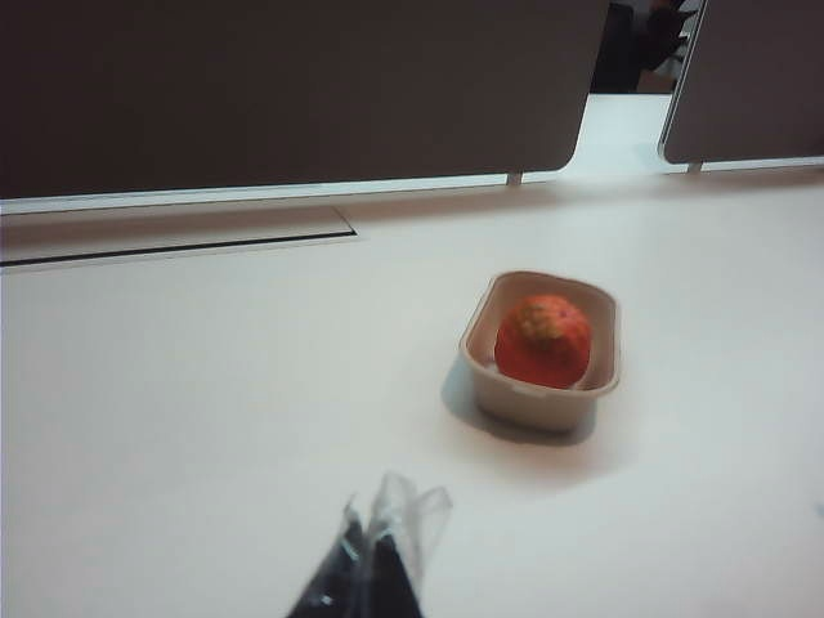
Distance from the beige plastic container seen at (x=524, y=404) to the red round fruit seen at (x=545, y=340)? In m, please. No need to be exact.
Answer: 0.05 m.
